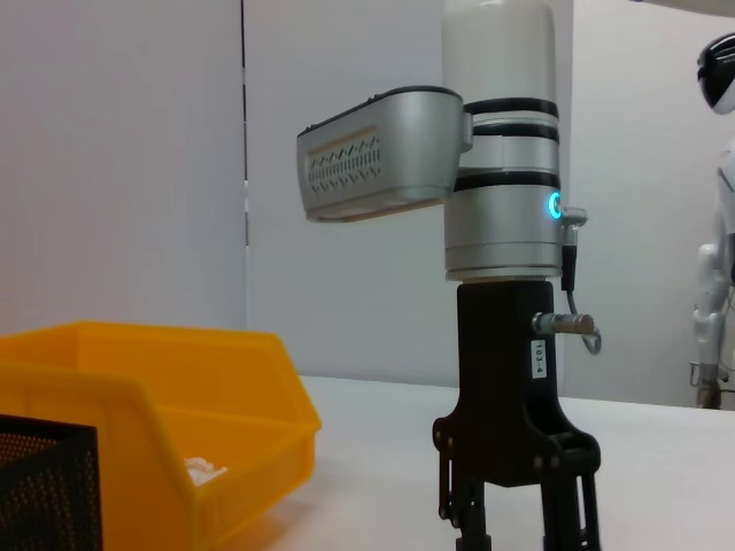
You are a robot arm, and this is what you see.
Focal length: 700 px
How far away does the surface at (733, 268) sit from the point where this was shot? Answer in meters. 1.98 m
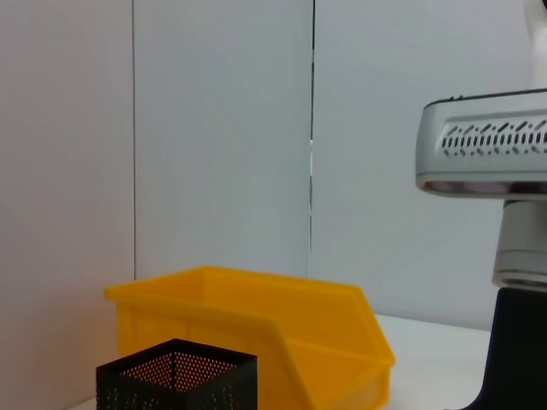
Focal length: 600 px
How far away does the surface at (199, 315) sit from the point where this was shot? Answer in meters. 0.47 m
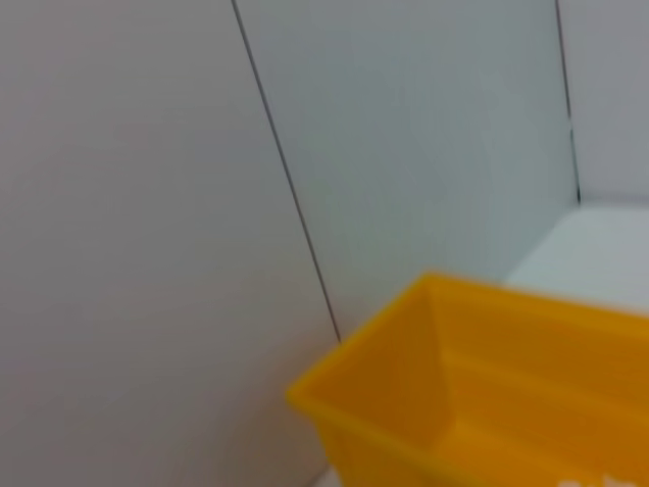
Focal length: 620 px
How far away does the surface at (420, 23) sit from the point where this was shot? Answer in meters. 0.48 m
